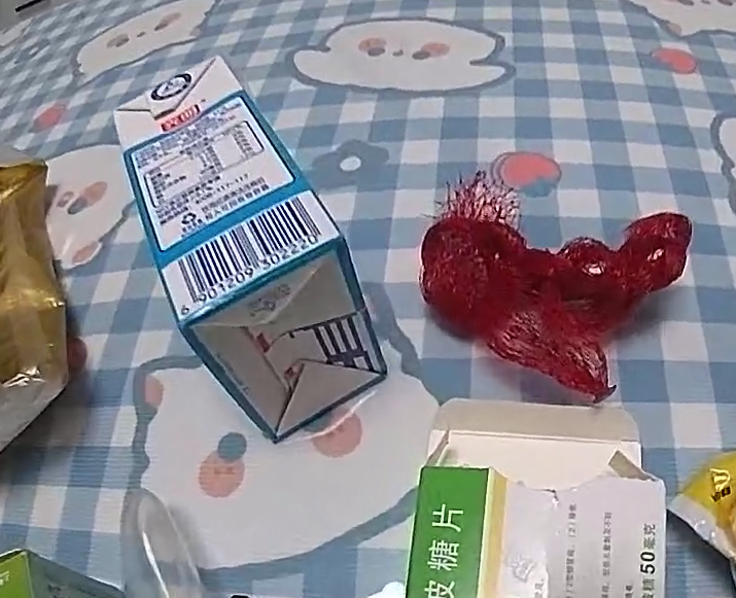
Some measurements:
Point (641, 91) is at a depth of 10 inches.
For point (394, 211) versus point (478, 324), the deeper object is point (394, 211).
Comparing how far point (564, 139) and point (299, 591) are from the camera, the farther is point (564, 139).
